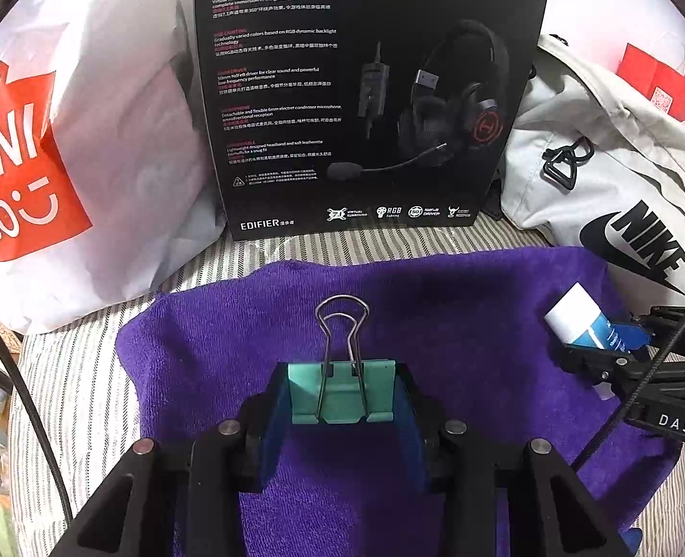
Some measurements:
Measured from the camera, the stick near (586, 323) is 0.133 metres away.
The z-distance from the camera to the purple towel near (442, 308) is 0.177 metres.
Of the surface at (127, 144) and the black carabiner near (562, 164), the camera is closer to the surface at (127, 144).
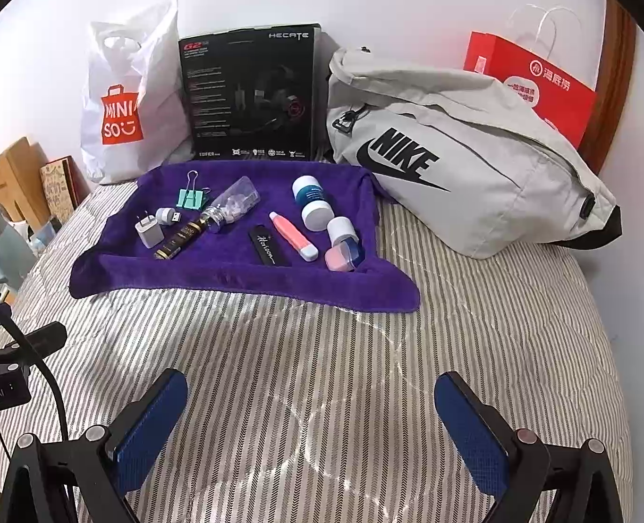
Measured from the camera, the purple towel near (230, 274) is 0.263 metres away.
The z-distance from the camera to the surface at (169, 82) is 0.344 metres.
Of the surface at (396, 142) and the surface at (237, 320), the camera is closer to the surface at (237, 320).
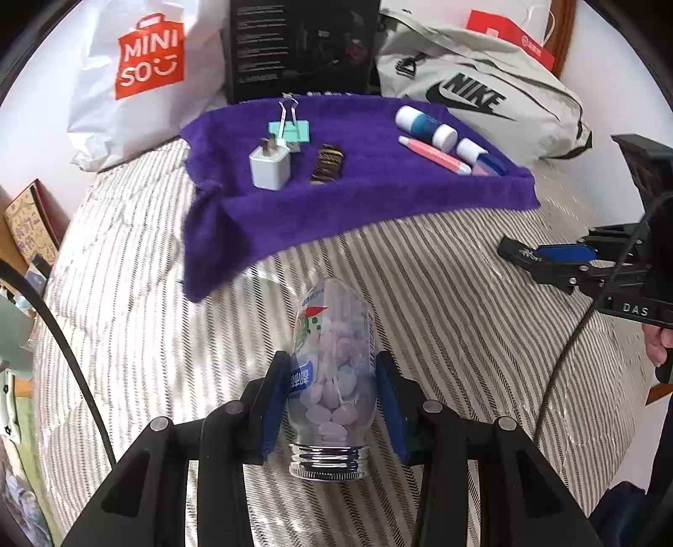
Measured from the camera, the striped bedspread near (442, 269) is 0.172 metres away.
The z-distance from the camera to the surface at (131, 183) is 0.207 metres.
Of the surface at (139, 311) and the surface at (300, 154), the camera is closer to the surface at (139, 311).
